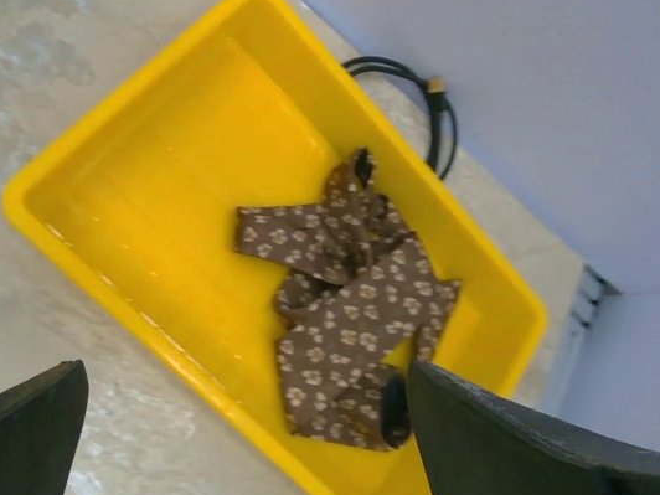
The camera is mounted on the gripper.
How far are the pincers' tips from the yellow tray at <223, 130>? 0.304 meters
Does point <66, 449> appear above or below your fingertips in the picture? below
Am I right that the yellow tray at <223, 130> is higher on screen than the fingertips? yes
